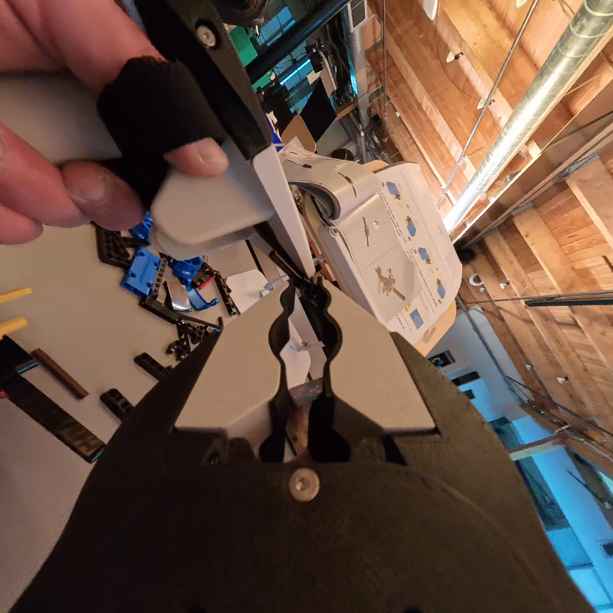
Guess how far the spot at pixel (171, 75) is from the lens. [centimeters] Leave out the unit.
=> 8.4
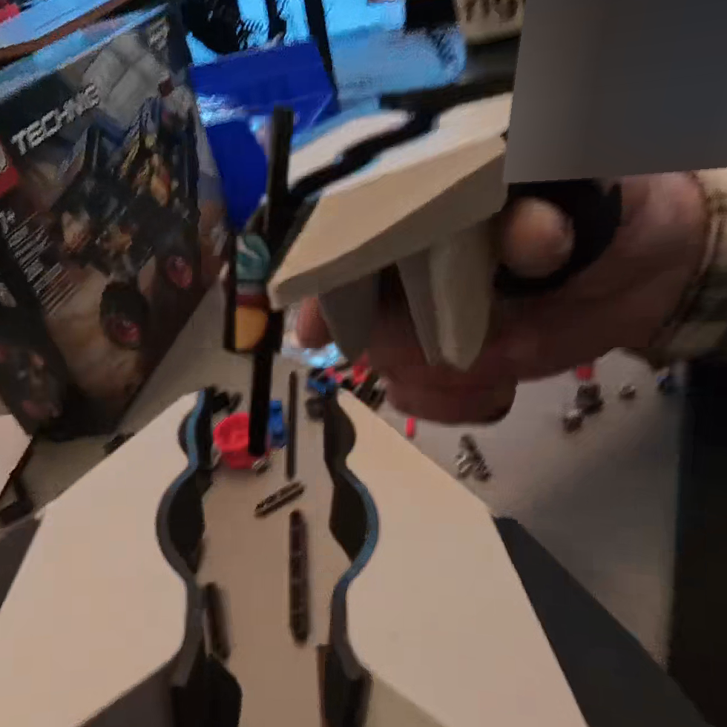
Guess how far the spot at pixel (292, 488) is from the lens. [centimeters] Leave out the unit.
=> 32.7
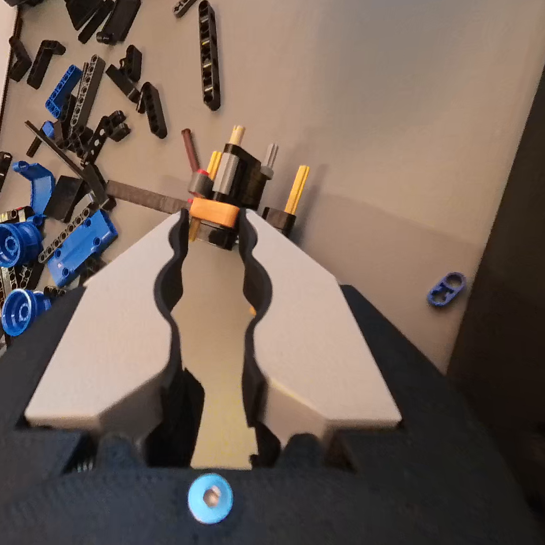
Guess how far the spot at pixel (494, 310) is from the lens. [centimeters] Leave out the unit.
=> 13.7
